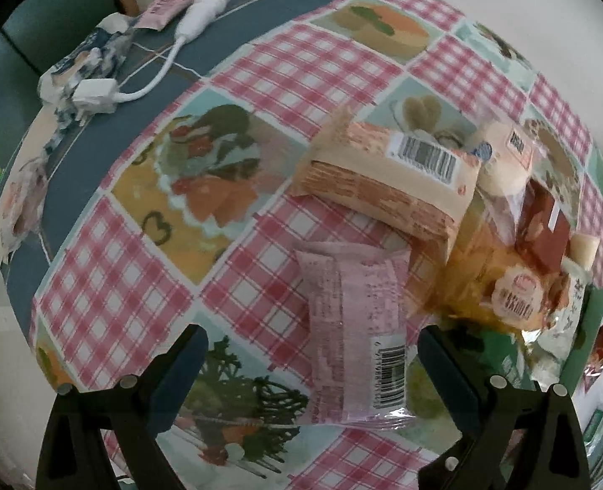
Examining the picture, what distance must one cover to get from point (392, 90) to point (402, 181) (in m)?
0.117

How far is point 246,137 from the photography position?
167mm

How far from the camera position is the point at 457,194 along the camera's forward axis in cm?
11.3

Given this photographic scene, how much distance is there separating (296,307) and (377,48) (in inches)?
9.52

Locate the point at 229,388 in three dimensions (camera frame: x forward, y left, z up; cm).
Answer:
(13.4, 4.4, -8.6)

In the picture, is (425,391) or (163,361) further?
(425,391)

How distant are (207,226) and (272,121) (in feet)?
0.283

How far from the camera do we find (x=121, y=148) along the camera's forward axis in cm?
16.8

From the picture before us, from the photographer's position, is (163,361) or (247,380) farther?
(247,380)

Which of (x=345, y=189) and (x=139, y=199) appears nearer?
(x=345, y=189)

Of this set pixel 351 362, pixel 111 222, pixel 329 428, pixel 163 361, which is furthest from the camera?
pixel 111 222

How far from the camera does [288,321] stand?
0.471ft

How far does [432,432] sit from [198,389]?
6.28 inches

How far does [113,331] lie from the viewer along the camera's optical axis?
0.453 ft

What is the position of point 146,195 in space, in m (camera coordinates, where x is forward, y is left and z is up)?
(0.159, 0.111, 0.036)

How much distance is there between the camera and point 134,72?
0.187 metres

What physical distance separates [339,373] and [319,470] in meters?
0.090

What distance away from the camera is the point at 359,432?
0.128 metres

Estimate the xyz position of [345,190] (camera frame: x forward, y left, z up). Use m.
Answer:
(0.134, -0.024, 0.029)

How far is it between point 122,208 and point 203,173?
0.071m

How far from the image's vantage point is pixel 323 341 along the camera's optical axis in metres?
0.114

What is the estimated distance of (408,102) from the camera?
174mm

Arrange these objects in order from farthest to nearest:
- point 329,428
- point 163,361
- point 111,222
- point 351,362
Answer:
point 111,222 > point 329,428 > point 351,362 > point 163,361
